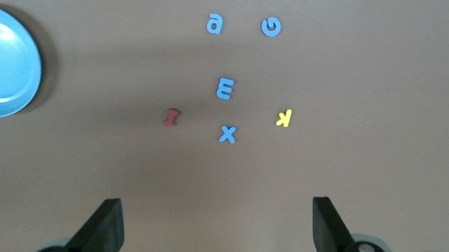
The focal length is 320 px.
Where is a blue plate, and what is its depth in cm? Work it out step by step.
Location: (5, 54)
Edges: (6, 12), (6, 115)
Apparent span = 115 − 12 = 103 px
Physical span ≈ 18.0 cm
Depth = focal length × physical span ÷ apparent span = 320 × 18.0 ÷ 103 = 55.9 cm
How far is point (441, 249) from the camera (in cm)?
64.5
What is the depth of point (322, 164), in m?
0.608
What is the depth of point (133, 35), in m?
0.557
